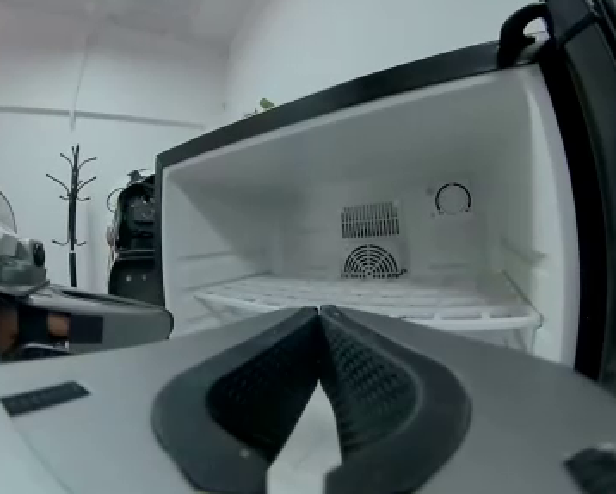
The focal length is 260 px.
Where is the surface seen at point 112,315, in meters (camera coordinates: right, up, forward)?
(-0.124, -0.050, 0.150)

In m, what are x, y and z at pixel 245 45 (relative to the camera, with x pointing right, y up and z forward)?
(-0.560, 1.684, 1.750)

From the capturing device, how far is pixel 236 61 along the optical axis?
192.4 cm

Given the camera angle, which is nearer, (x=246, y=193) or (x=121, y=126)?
(x=246, y=193)

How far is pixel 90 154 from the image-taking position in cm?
175.3

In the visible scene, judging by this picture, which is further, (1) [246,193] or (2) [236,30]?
(2) [236,30]

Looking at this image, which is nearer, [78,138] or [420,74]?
[420,74]

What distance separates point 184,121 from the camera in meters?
2.123

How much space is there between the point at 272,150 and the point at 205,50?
291.6cm

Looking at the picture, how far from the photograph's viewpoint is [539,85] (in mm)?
96

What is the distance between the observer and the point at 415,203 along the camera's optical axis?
1.096 feet

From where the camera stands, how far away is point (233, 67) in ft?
6.589

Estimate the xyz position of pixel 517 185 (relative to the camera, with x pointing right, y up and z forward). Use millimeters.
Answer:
(162, 39, 164)

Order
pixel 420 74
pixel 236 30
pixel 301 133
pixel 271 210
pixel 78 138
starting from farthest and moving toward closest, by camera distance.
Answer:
pixel 236 30 → pixel 78 138 → pixel 271 210 → pixel 301 133 → pixel 420 74

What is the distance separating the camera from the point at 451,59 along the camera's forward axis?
118 millimetres

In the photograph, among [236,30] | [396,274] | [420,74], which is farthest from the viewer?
[236,30]

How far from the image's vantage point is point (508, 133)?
0.147 metres

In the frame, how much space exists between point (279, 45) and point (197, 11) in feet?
4.415

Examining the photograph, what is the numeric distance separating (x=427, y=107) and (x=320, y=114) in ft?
0.247

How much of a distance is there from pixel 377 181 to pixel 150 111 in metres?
2.503

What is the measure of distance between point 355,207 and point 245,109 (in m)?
1.822

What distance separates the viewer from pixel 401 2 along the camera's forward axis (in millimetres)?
571

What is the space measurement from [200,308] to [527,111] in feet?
1.265
